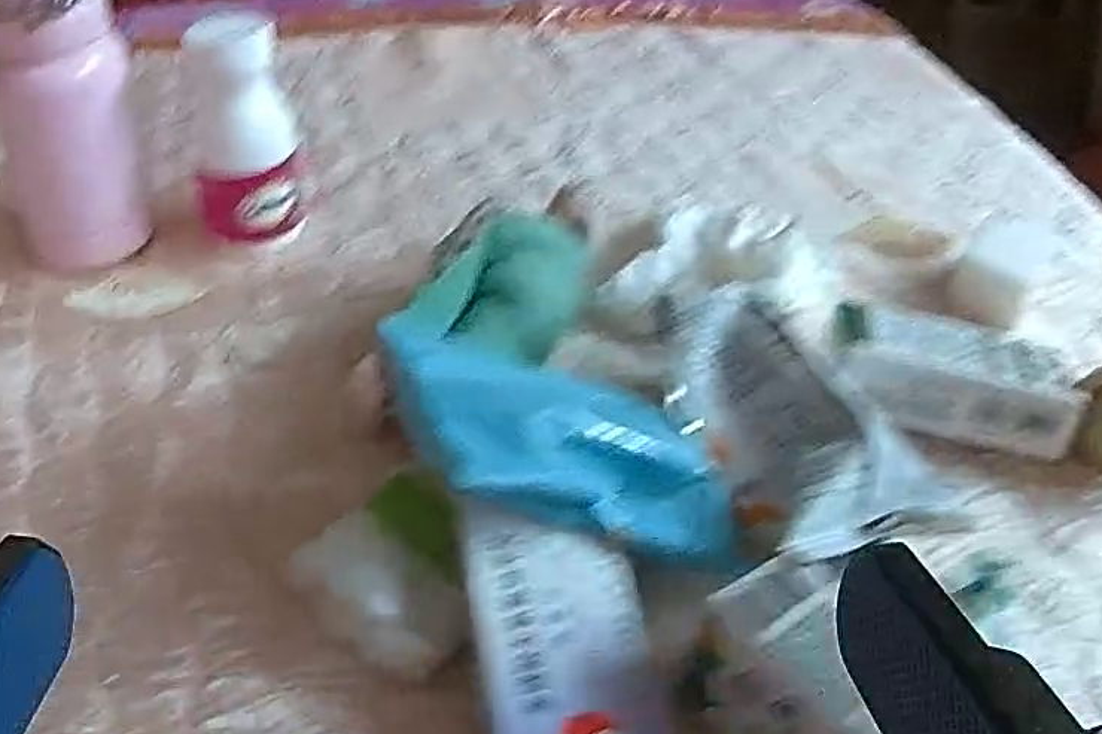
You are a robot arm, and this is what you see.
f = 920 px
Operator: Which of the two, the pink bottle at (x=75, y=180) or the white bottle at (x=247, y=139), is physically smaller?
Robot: the white bottle
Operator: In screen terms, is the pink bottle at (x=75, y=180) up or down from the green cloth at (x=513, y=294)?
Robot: up
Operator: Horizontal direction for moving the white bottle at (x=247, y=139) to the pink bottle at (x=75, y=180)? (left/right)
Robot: left
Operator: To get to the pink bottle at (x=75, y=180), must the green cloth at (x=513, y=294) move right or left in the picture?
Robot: left
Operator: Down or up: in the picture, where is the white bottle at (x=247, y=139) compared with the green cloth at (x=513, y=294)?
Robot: up
